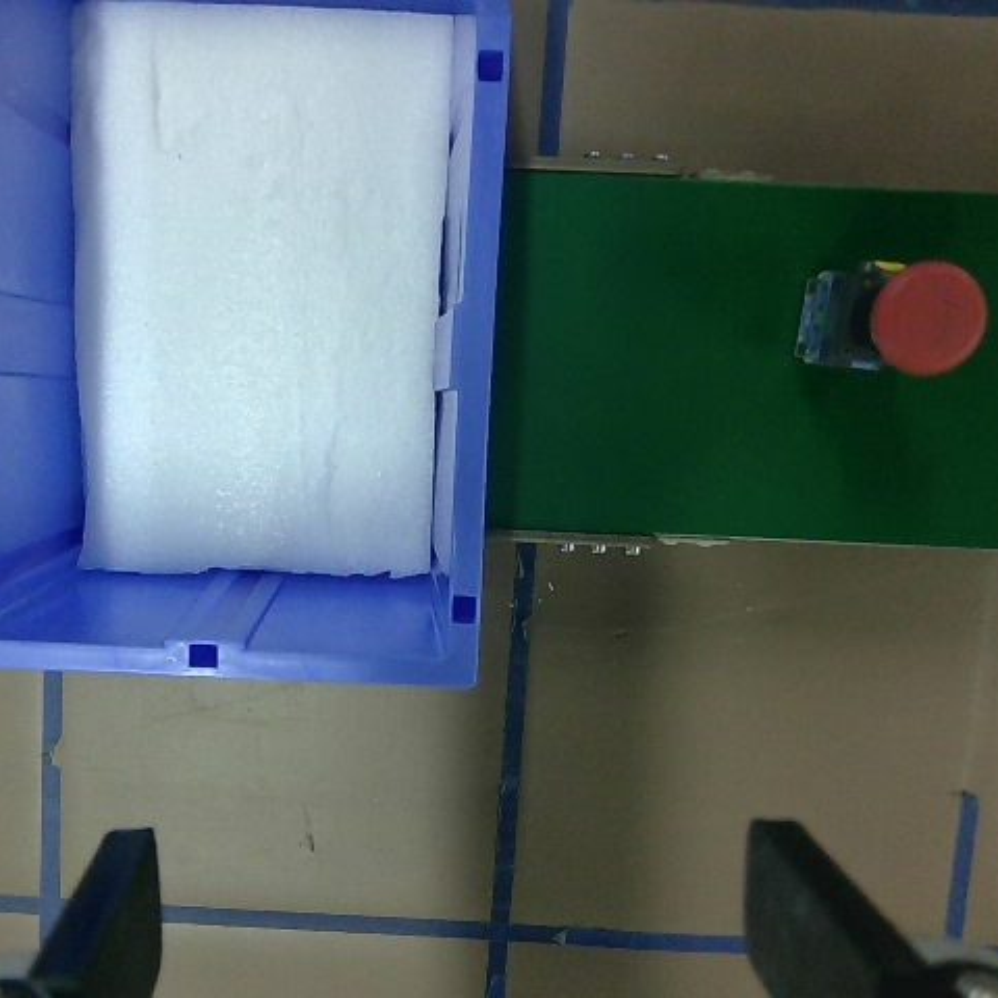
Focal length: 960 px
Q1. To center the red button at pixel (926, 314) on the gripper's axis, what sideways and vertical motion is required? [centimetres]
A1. Right 17 centimetres and up 10 centimetres

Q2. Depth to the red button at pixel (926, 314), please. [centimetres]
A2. 32 centimetres

